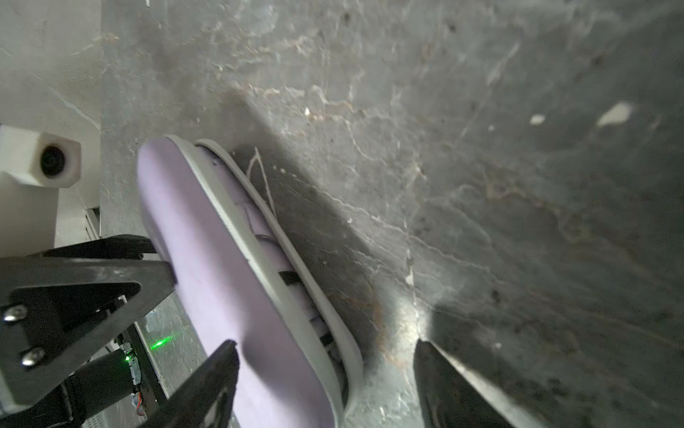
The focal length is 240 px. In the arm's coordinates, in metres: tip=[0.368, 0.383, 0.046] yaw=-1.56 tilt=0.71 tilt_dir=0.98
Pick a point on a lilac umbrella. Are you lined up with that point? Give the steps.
Lilac umbrella: pixel (259, 222)
Where the gripper would land if lowered vertically: (366, 318)
Offset right in the image ≈ -0.056 m
Offset up in the image ≈ 0.043 m
Image right, in the arm's axes = (cos(yaw), sin(yaw)) = (cos(-1.56), sin(-1.56)) = (0.011, -1.000)
Image up, in the arm's axes = (-sin(yaw), cos(yaw)) = (1.000, 0.011)
Move = offset right * image right + offset up * image up = -0.056 * (0.011, -1.000) + 0.043 * (1.000, 0.011) = (0.042, 0.056) m
New position = tip + move = (0.368, 0.383) + (0.042, 0.056) = (0.410, 0.439) m
Length of the move = sqrt(0.042^2 + 0.056^2) = 0.070 m
Lined up (within 0.02 m)? 0.070 >= 0.02, so no
